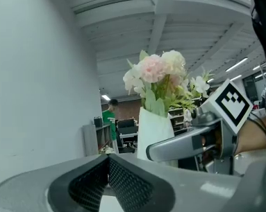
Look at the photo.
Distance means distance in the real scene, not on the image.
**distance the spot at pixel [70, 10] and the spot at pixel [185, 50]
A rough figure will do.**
~294 cm

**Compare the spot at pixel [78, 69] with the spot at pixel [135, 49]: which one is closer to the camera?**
the spot at pixel [78, 69]

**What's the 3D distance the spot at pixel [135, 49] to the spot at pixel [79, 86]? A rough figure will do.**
~182 cm

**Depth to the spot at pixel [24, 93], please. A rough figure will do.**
~35 cm

